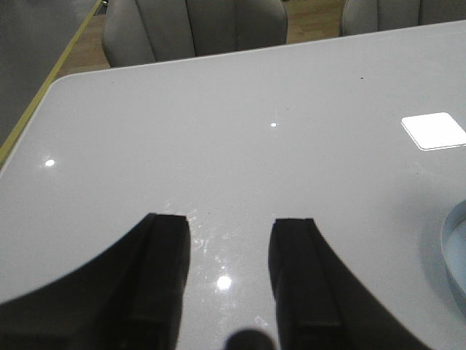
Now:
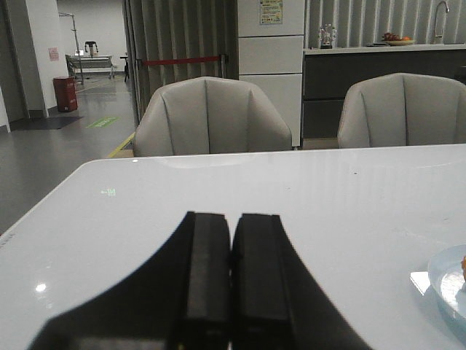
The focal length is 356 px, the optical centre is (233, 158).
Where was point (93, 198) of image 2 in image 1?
[73, 139]
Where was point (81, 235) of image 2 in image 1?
[69, 196]
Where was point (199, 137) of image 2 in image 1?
[179, 25]
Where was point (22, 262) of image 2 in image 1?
[14, 241]
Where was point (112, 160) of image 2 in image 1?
[84, 75]
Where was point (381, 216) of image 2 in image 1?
[390, 145]
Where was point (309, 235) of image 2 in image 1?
[313, 181]
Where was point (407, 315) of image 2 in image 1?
[417, 289]
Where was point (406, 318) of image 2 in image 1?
[416, 293]
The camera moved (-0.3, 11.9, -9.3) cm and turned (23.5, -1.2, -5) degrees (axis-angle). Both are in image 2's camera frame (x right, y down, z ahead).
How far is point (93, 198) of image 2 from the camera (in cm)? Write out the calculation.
In image 1: (73, 139)
Lens distortion: small
Corrected for the turn = (73, 139) rotated by (-23.5, 1.2, 5) degrees = (69, 275)
Disparity in y = 275 - 198 = 77 px
Pixels from centre = 275 - 158 = 117 px
Depth = (focal length * move down - pixels from centre * move ahead) / disparity = (356 * 11.9 - 117 * (-9.3)) / 77 = (4236.4 - (-1088.1)) / 77 = 5324.5 / 77 = 69.1 cm
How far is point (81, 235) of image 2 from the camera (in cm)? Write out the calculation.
In image 1: (69, 196)
Lens distortion: small
Corrected for the turn = (69, 196) rotated by (-23.5, 1.2, 5) degrees = (47, 341)
Disparity in y = 341 - 235 = 106 px
Pixels from centre = 341 - 158 = 183 px
Depth = (focal length * move down - pixels from centre * move ahead) / disparity = (356 * 11.9 - 183 * (-9.3)) / 106 = (4236.4 - (-1701.9)) / 106 = 5938.3 / 106 = 56.0 cm
